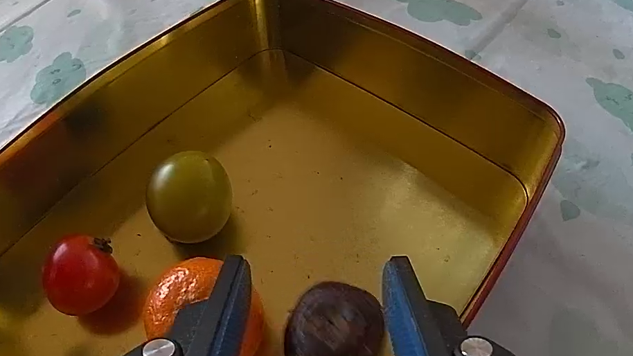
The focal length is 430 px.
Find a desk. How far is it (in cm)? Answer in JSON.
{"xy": [630, 49], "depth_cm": 26.3}
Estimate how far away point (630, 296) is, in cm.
14.8
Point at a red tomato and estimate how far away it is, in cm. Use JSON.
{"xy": [81, 274], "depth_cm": 14.0}
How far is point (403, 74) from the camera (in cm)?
20.1
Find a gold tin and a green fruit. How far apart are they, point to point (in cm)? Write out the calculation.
Gold tin: at (540, 132), depth ≈ 15.8 cm
Green fruit: at (188, 196), depth ≈ 15.9 cm
Offset in the image plane ≈ 14.4 cm
Depth offset = 15.9 − 15.8 = 0.1 cm
Total distance = √(offset in the image plane² + depth offset²) = √(14.4² + 0.1²) = 14.4 cm
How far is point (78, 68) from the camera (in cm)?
26.2
